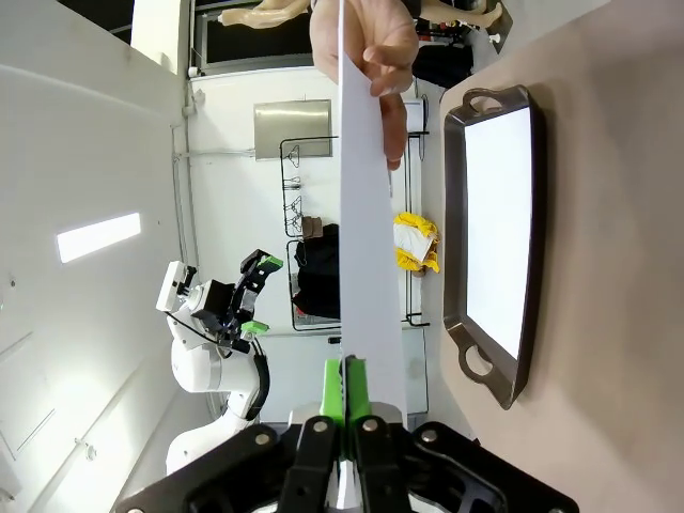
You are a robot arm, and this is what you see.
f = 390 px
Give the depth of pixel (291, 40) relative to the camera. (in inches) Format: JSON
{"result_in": 151.8}
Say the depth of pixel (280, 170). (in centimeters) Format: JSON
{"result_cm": 418.4}
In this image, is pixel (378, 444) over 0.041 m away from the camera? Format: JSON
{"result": true}
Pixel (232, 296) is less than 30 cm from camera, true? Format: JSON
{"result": false}
